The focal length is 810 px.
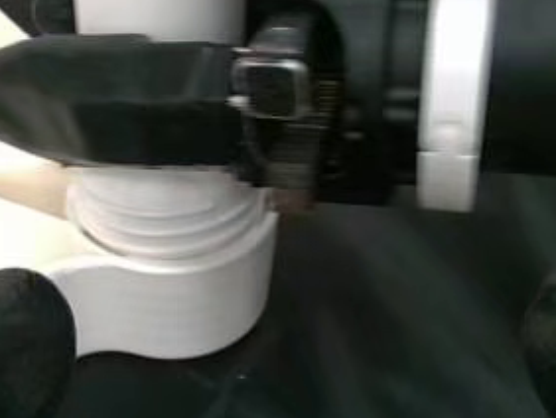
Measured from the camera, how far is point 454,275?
0.872 ft

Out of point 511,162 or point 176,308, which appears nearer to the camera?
point 511,162

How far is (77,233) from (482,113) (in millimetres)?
109

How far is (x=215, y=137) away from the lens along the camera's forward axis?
155 millimetres

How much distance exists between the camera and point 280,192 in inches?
6.45

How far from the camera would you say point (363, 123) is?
0.157 m

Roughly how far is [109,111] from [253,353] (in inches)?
4.11

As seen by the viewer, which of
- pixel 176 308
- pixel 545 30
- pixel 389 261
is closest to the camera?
pixel 545 30

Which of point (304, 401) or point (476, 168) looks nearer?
point (476, 168)

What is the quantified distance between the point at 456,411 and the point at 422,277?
5.2 cm

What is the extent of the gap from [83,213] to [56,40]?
51 millimetres

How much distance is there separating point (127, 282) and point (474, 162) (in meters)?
0.094

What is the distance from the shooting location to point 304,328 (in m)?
0.245

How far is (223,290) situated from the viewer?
0.213 metres

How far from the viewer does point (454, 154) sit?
152 mm

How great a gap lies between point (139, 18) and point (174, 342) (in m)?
0.095

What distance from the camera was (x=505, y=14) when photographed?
0.148 metres

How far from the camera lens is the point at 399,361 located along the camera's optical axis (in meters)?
0.238

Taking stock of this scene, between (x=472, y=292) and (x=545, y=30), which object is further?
(x=472, y=292)

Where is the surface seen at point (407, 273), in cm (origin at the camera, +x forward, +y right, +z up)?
(26.5, 4.2, -2.1)

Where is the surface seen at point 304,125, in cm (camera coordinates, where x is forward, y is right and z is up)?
(15.2, 0.5, 1.5)

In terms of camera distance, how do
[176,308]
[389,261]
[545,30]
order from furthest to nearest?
[389,261], [176,308], [545,30]

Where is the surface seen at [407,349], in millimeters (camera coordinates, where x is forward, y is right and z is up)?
(241, 38, -42)
